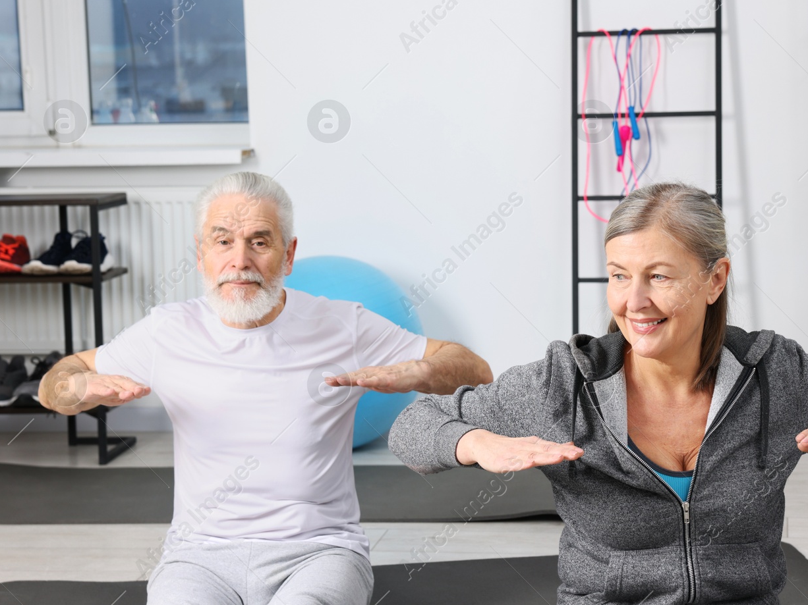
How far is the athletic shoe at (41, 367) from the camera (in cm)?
359.0
